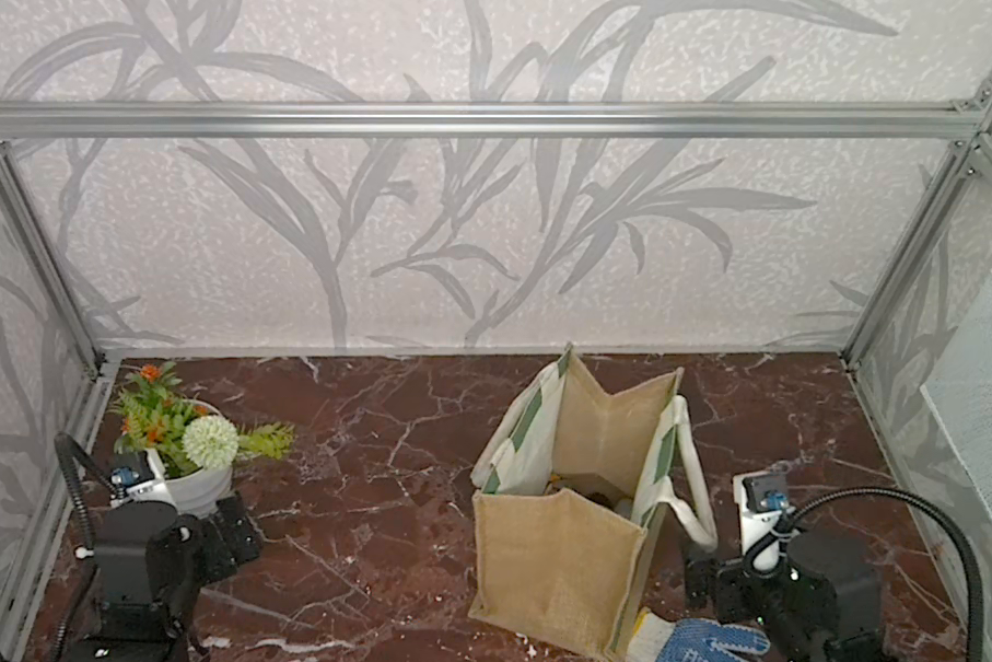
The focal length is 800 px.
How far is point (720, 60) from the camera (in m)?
0.933
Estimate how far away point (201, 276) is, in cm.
116.6
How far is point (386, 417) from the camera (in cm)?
116.0
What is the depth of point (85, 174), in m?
1.037
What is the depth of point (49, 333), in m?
1.177
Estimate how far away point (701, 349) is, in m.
1.257
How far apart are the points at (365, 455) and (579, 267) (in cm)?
41.0
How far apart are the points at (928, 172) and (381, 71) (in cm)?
71.1
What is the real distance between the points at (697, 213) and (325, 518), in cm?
64.7
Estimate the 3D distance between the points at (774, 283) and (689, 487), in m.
0.448
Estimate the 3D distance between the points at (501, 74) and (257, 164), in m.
0.326
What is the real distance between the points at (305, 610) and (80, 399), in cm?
54.7
